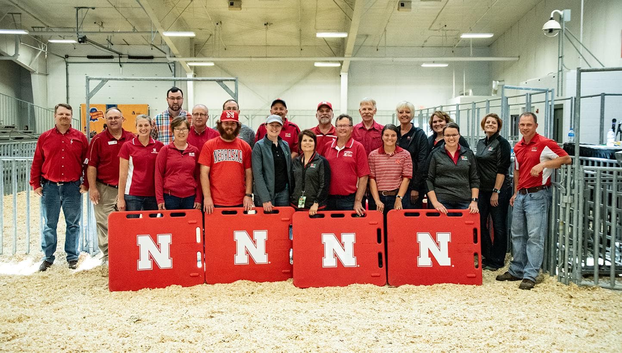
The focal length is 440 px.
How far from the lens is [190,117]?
5.61m

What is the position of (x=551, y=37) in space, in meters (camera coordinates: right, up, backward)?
(8.69, 5.03, -16.08)

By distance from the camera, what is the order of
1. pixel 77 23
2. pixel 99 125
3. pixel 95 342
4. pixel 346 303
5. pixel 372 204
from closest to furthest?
pixel 95 342 → pixel 346 303 → pixel 372 204 → pixel 77 23 → pixel 99 125

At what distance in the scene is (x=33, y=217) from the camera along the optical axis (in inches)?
343

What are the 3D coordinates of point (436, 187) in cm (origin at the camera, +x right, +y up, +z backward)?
(139, -13, -493)

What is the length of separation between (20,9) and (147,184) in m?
17.0

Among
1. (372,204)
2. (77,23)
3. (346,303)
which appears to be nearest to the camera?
(346,303)

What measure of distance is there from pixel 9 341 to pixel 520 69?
1987cm

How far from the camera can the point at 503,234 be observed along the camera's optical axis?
5.14m

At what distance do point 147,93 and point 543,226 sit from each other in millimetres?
20873

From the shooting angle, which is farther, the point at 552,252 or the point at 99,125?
the point at 99,125

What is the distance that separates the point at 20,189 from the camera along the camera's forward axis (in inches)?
505

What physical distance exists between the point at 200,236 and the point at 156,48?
1951 centimetres

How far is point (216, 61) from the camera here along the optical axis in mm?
19703

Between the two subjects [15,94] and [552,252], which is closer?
[552,252]

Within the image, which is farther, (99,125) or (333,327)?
(99,125)

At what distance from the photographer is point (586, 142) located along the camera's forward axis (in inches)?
425

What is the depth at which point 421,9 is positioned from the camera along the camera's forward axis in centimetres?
1742

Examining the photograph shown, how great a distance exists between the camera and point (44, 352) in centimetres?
307

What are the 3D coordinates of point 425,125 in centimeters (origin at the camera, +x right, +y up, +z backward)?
(461, 205, -1783)

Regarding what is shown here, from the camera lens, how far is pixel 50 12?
18000 mm

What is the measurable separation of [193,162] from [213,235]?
2.64 ft

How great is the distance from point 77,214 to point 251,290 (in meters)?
2.56
